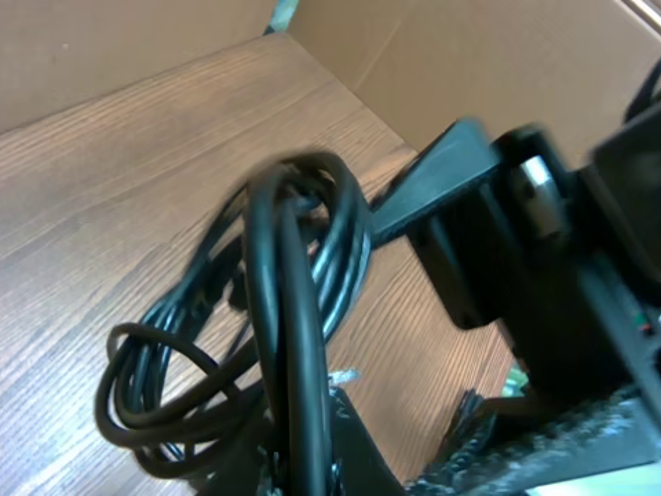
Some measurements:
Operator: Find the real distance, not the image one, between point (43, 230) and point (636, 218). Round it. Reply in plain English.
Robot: The vector from point (43, 230) to point (636, 218) has a length of 62 centimetres.
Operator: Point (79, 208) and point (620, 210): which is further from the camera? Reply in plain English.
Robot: Between point (79, 208) and point (620, 210), the object deeper in the scene is point (79, 208).
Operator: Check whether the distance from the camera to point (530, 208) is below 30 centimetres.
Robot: yes
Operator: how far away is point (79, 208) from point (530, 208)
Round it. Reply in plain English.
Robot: As the crow flies, point (530, 208) to point (79, 208) is 60 centimetres.
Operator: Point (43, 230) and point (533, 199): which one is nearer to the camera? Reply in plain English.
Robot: Between point (43, 230) and point (533, 199), the one closer to the camera is point (533, 199).
